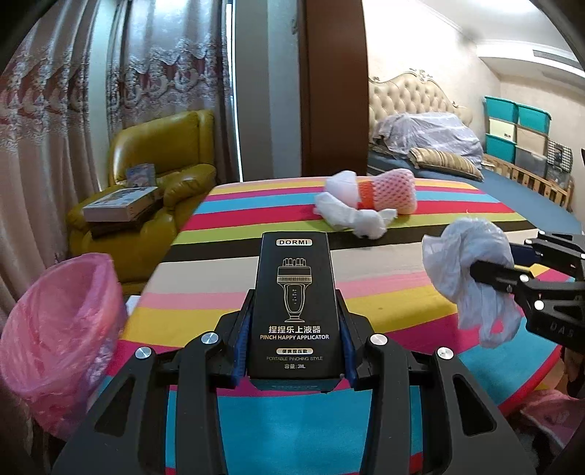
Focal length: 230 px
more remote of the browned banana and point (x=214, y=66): No browned banana in this image
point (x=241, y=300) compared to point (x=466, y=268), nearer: Point (x=466, y=268)
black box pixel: (x=293, y=303)
